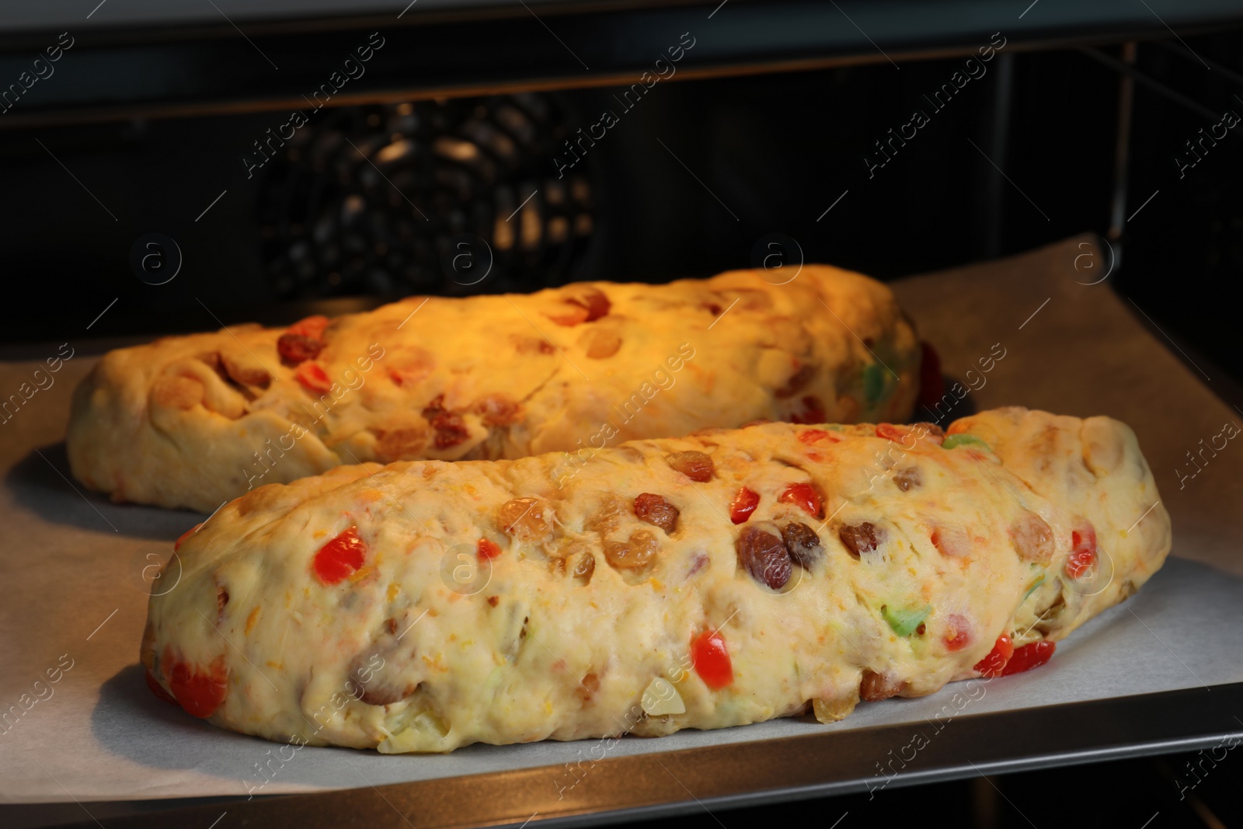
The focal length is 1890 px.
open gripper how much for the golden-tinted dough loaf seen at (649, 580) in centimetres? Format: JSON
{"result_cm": 9.0}

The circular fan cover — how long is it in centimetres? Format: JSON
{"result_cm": 14.8}

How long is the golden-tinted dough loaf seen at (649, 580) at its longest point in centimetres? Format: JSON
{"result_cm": 32.4}

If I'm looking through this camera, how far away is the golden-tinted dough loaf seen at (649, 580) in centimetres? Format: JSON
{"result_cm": 58.8}

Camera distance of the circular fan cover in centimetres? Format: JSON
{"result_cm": 84.3}

